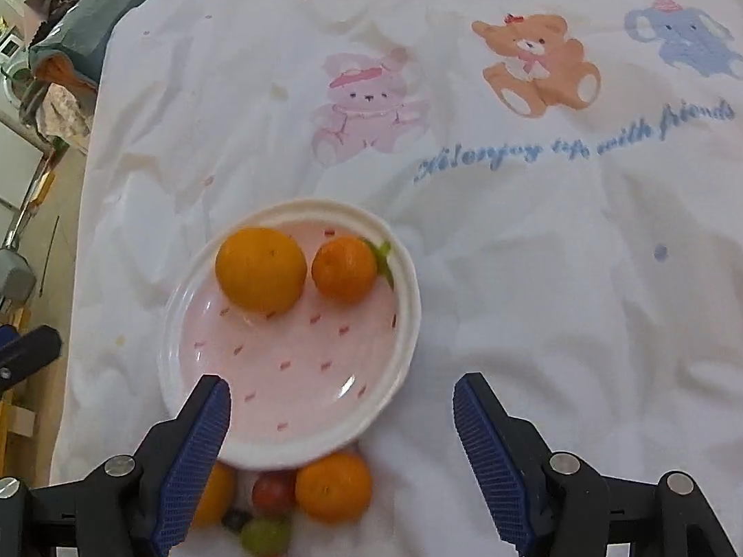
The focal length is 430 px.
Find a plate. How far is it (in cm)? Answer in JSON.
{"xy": [393, 358], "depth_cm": 24.5}
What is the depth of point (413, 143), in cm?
32.2
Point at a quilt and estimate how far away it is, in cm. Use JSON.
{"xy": [634, 297], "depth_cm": 20.3}
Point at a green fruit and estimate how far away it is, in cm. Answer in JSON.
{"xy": [266, 533], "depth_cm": 21.9}
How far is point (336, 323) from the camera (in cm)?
29.3
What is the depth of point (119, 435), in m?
0.301
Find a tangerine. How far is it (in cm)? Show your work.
Location: (344, 269)
Edge pixels: (329, 301), (361, 238)
Span in pixels = √((361 - 329)² + (301 - 238)²) = 71 px
True span ≈ 4.6 cm
Distance = focal length · true span / span in pixels = 430 · 4.6 / 71 = 27.9 cm
